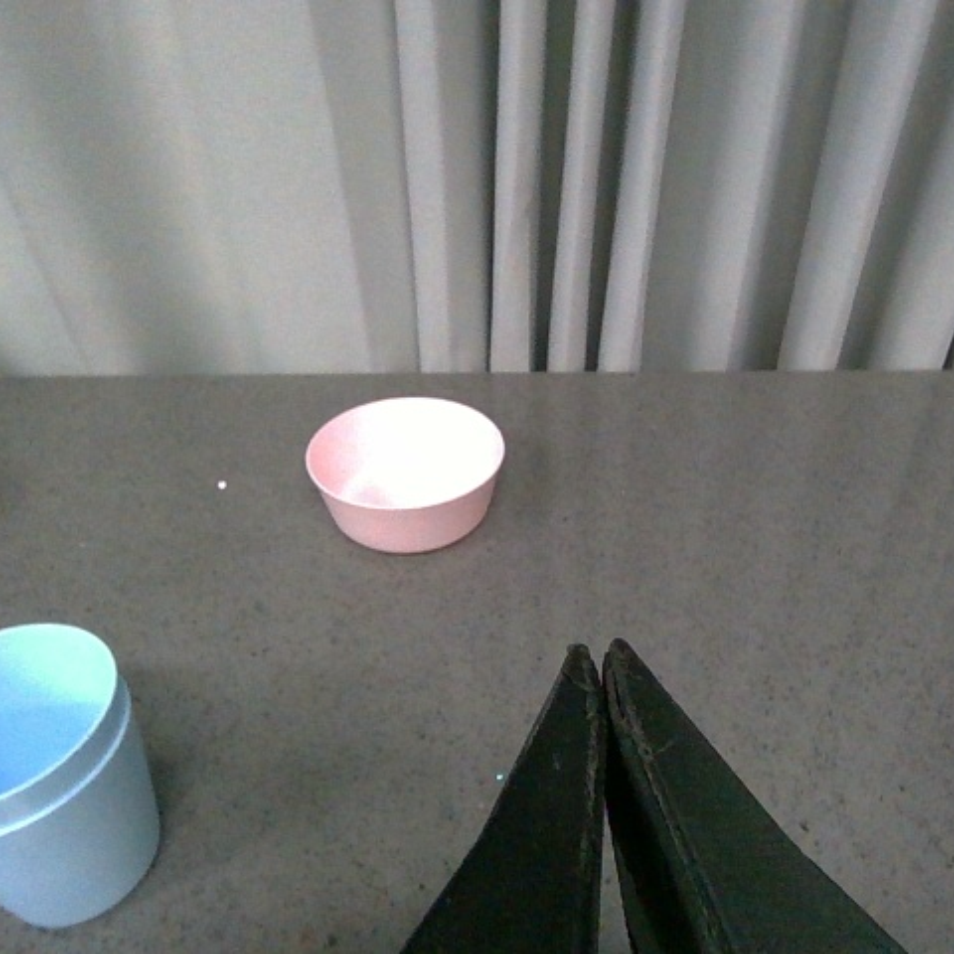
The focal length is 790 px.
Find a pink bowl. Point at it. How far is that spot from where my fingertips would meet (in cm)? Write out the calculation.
Where the fingertips would meet: pixel (595, 664), depth ~ 10.0 cm
Pink bowl: pixel (402, 468), depth ~ 53.0 cm
Forward = object depth - fingertip depth = 53.0 - 10.0 = 43.0 cm
Right of the fingertips ~ -9.5 cm
Down from the fingertips ~ -3.5 cm
Straight-line distance = sqrt(forward**2 + right**2 + down**2) = sqrt(43.0**2 + (-9.5)**2 + (-3.5)**2) = 44.2 cm
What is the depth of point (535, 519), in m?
0.499
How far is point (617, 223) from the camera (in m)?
0.591
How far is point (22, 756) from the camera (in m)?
0.301
